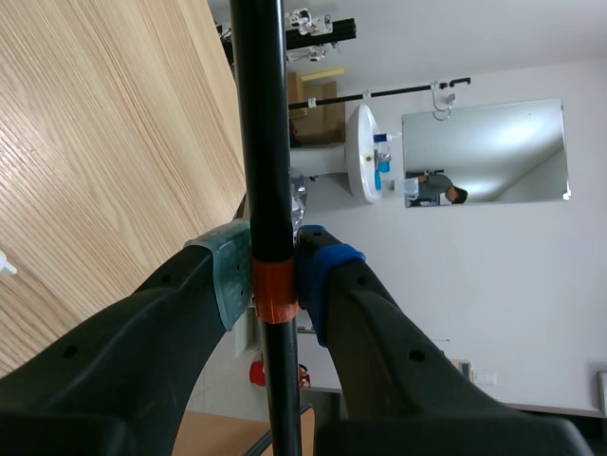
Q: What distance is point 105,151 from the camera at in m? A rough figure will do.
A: 0.3 metres.
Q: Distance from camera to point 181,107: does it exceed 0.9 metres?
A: No.
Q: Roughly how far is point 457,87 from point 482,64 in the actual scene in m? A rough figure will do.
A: 0.2 metres.
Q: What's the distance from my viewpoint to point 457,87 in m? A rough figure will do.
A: 2.3 metres.
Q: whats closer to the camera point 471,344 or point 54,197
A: Point 54,197.
